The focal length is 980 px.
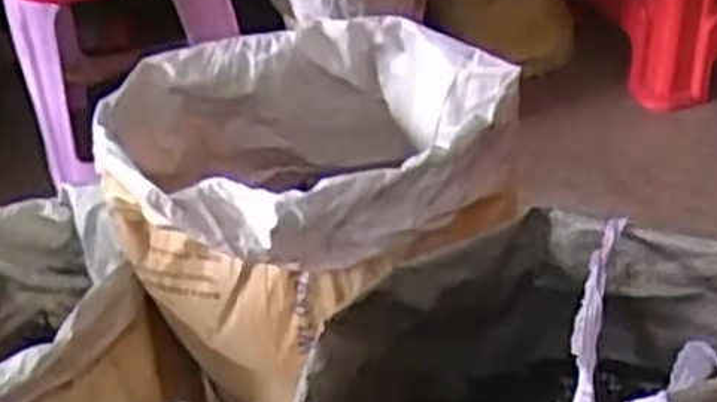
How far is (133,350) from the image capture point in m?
0.954

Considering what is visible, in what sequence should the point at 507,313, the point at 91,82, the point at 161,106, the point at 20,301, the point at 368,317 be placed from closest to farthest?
the point at 368,317 < the point at 507,313 < the point at 161,106 < the point at 20,301 < the point at 91,82

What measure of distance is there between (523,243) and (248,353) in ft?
0.899

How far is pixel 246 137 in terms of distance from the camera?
43.25 inches

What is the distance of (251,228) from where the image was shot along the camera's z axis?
80.2 cm

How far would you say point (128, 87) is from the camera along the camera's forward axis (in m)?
0.988

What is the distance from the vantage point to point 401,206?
2.699 feet

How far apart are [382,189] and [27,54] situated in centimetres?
102.7

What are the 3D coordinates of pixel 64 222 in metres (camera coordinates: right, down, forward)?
(-0.341, 0.025, 1.140)

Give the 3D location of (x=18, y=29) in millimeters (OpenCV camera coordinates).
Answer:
(-557, -282, 1613)

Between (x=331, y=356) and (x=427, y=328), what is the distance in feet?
0.514

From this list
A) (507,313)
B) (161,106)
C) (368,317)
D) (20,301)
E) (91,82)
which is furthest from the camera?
(91,82)

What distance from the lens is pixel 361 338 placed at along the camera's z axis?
0.766 metres

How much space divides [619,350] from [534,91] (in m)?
1.774

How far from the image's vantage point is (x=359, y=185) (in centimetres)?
79.7

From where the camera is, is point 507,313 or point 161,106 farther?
point 161,106

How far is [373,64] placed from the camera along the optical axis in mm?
1084

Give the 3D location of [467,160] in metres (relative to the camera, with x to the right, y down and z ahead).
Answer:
(0.097, -0.036, 0.868)

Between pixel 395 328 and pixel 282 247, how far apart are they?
12.4 cm

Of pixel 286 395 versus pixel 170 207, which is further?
pixel 286 395

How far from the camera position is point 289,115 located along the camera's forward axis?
1.084 metres

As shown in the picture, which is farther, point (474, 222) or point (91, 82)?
point (91, 82)

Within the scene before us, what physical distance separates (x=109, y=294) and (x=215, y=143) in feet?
0.811
